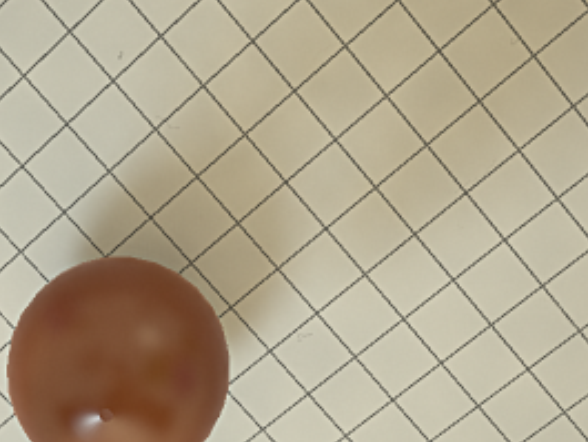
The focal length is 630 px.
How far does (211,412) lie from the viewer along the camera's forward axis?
17.1 centimetres

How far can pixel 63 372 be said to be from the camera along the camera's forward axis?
0.497 ft

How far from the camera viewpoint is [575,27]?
22.7 cm

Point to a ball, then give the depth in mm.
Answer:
[118, 369], 152 mm

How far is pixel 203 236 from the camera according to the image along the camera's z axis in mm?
216

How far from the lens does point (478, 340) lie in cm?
23.8

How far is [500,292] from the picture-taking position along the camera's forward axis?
237 millimetres

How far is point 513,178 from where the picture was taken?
23.1 cm

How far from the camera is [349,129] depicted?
220 millimetres
